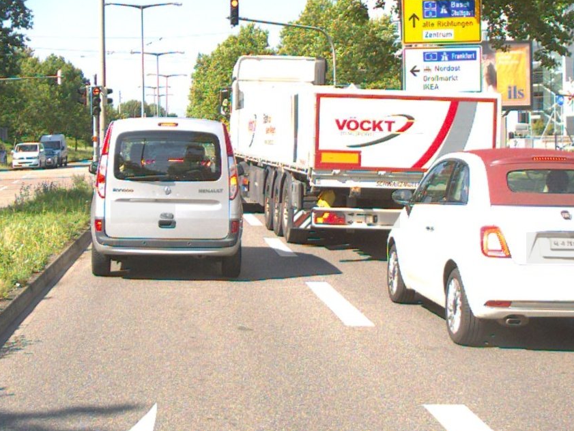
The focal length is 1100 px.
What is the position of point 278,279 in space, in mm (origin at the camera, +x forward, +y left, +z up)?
(12676, 101, -686)

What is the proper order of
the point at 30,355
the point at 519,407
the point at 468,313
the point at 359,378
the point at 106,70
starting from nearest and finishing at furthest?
1. the point at 519,407
2. the point at 359,378
3. the point at 30,355
4. the point at 468,313
5. the point at 106,70

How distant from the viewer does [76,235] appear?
15.9 metres

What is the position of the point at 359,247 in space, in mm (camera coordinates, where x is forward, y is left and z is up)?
(16644, -1071, -446)

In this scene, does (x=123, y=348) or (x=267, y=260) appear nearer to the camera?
(x=123, y=348)

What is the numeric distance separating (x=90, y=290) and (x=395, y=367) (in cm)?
451

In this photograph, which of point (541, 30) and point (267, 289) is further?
point (541, 30)

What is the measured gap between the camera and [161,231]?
1219cm

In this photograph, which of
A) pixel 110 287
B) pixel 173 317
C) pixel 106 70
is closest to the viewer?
pixel 173 317

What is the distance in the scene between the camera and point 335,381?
24.1ft

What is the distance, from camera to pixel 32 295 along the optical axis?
10.4m

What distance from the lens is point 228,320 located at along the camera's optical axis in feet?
31.6

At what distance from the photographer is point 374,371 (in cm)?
760

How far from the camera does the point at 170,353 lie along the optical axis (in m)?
8.08

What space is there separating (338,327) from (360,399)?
250 centimetres

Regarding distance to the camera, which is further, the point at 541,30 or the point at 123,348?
the point at 541,30

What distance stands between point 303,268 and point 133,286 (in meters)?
2.69

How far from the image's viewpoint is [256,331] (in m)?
9.06

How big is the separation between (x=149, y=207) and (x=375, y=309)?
3.14 metres

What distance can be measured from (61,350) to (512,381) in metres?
3.27

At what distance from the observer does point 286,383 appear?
7.24 metres

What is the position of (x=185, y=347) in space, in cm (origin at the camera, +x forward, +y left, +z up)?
(834, 77, -94)

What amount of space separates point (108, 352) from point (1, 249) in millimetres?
5248
